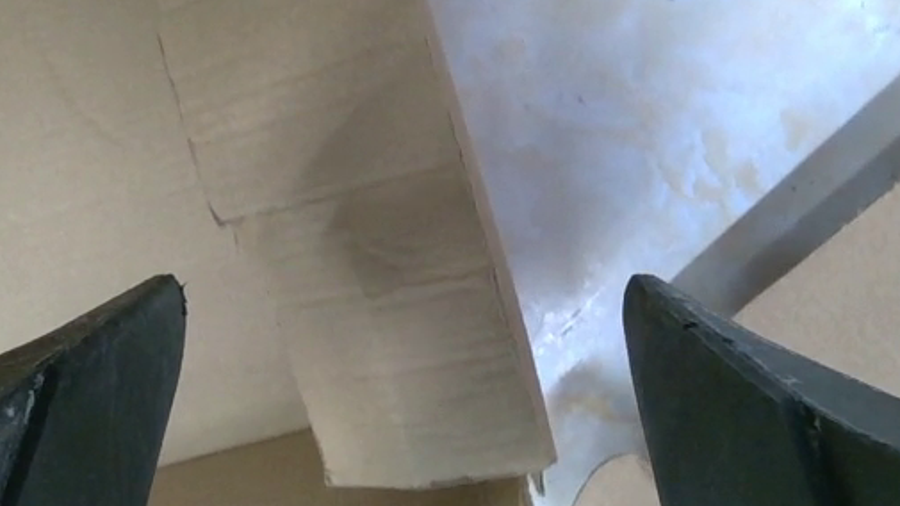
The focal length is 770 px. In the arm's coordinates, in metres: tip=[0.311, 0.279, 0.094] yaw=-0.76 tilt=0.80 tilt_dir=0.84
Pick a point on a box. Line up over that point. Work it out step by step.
Box: at (54, 77)
Spot straight below the gripper: (407, 280)
Error right in the picture ≈ -0.105 m
Error up in the picture ≈ 0.047 m
Picture right, in the arm's axes = (cos(yaw), sin(yaw)) = (cos(-0.76), sin(-0.76)) = (0.725, -0.689)
Picture up, in the arm's axes = (-sin(yaw), cos(yaw)) = (0.689, 0.725)
Move = error right × picture right + error up × picture up = -0.105 × (0.725, -0.689) + 0.047 × (0.689, 0.725) = (-0.044, 0.106) m
Goal = tip + move = (0.311, 0.279) + (-0.044, 0.106) = (0.267, 0.385) m
Length of the move = √((-0.044)² + 0.106²) = 0.115 m
Lined up already (within 0.02 m)? 0.115 ≥ 0.02, so no
